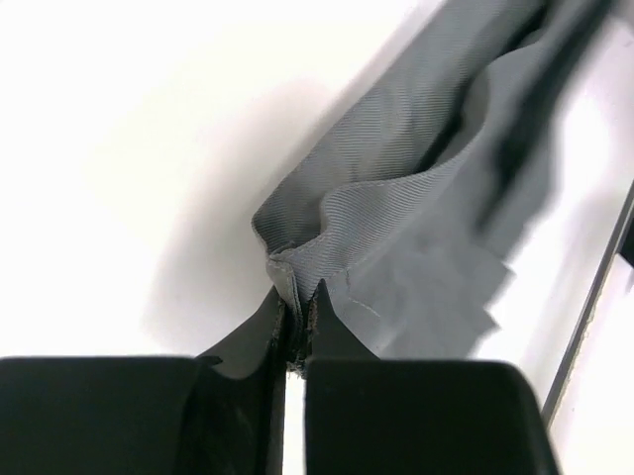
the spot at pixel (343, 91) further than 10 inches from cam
Yes.
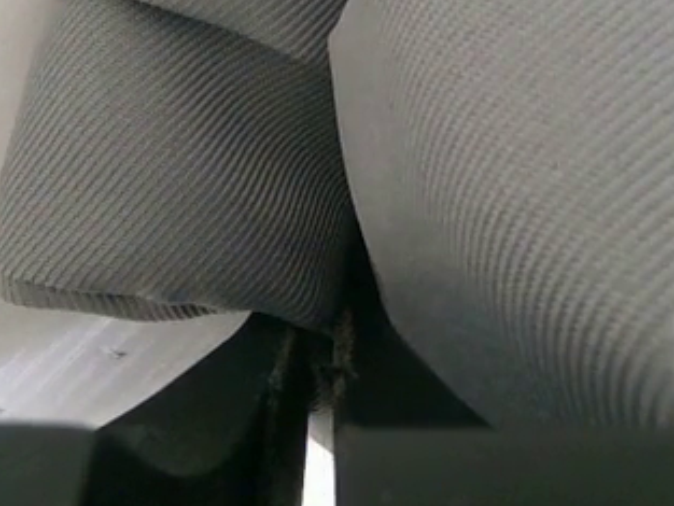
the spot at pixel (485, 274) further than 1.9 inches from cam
Yes.
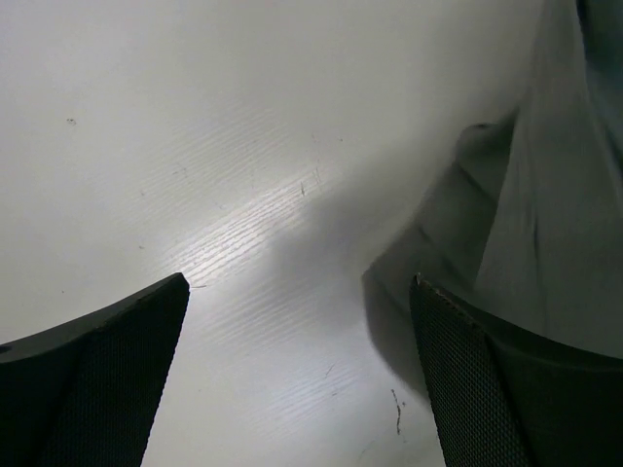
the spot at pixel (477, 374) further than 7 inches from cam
No.
